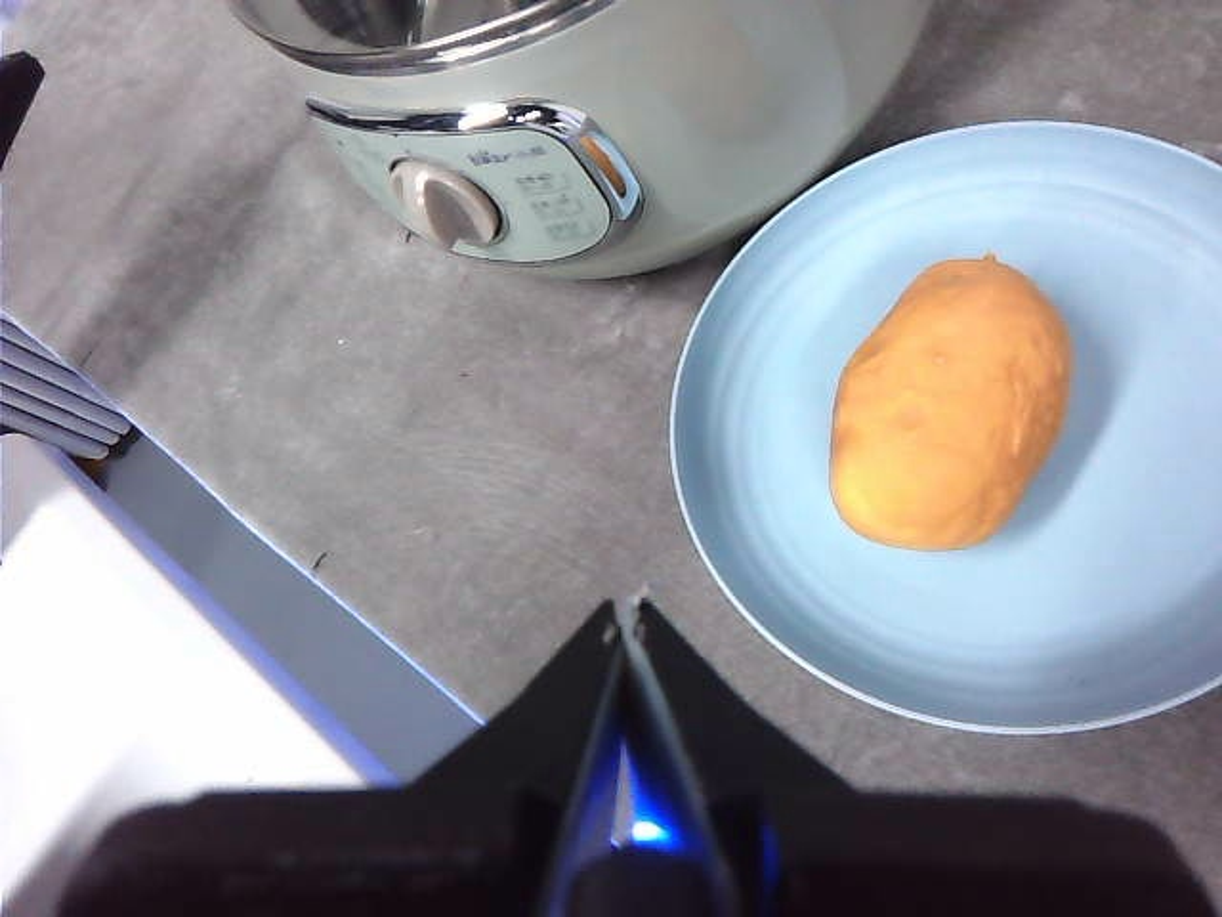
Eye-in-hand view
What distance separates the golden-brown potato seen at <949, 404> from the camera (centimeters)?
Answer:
23.5
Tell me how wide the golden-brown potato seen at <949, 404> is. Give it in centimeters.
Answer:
6.0
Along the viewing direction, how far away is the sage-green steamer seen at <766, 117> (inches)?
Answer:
11.0
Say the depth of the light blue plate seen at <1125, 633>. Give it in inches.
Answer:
9.7
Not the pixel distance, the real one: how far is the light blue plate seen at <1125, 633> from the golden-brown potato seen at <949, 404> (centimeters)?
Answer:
8.6
